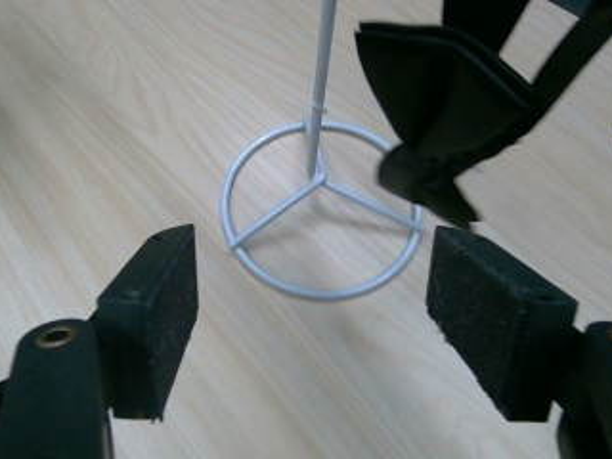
Compare the point at (x=77, y=94) with the black cloth bow @ (x=448, y=106): which one is closer to the camera? Use a full sentence.
Answer:
Weighing the point at (x=77, y=94) against the black cloth bow @ (x=448, y=106) for camera distance, the nearer is the black cloth bow @ (x=448, y=106).
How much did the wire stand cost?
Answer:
The photo doesn't show what the stand cost, so I can't tell.
What is the depth value of the point at (x=39, y=46), in mm? Use a full sentence.
Answer:
In this image, the depth of the point at (x=39, y=46) is roughly 347 millimeters.
How far would I have to move to get from the point at (x=337, y=350) to the black cloth bow @ (x=448, y=106) in a straight line, in mm? Use a full sentence.
Answer:
In the real scene, the point at (x=337, y=350) and the black cloth bow @ (x=448, y=106) are separated by 151 millimeters, point to point.
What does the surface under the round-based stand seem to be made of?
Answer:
It seems to be made of light wood or a wood-grain laminate.
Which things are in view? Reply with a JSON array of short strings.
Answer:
["grey wire stand with a round base", "black folded item", "black gripper jaws", "wood-grain surface"]
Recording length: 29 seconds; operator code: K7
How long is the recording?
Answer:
29 seconds
Please verify whether the lens is less than 150 millimeters from the point at (x=44, y=37). (yes/no)
Answer:
no
